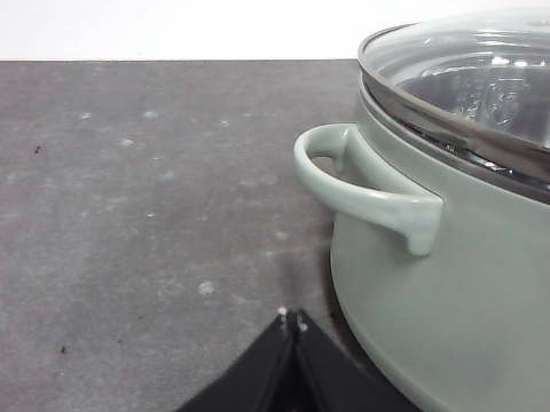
Q: What's the distance to the steamer @ (x=492, y=279) from the camera position? Roughly is fine. Tell me briefly.
A: 18 centimeters from the camera.
Q: Work out how far the point at (x=93, y=287) is from the camera's viewpoint. Roughly is fine. Tell me briefly.
A: Depth: 32 centimeters.
Q: Kindly provide the distance between the point at (x=359, y=12) and the steamer @ (x=492, y=279). Roughly is fine. Tell me briefly.
A: roughly 65 centimeters
Q: Which of the two, the point at (x=293, y=113) or the point at (x=461, y=204), is further from the camera? Answer in a sentence.
A: That's the point at (x=293, y=113).
Q: Determine whether the point at (x=248, y=151) is located at a distance greater than 80 centimeters from the camera. Write 1 for yes and 0 for no.
A: 0
Q: At what distance from the camera does the point at (x=520, y=359) appear? Roughly is fine. Tell me briefly.
A: About 18 centimeters from the camera.
Q: So how far is the point at (x=461, y=204) from the point at (x=248, y=151)? Roughly is fine. Tell me briefly.
A: 33 centimeters or so.
